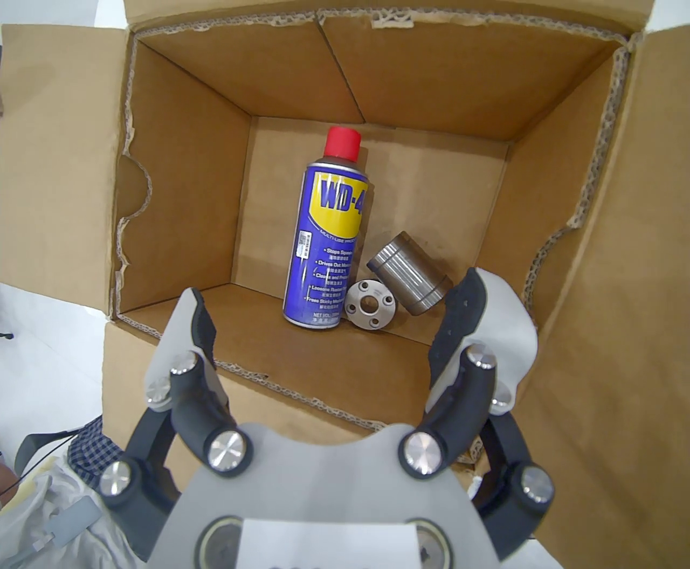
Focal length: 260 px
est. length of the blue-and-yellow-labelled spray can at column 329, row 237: 20 cm
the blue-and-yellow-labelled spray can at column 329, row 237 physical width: 6 cm
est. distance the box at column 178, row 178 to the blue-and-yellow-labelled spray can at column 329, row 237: 15 cm
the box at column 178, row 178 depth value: 24 cm
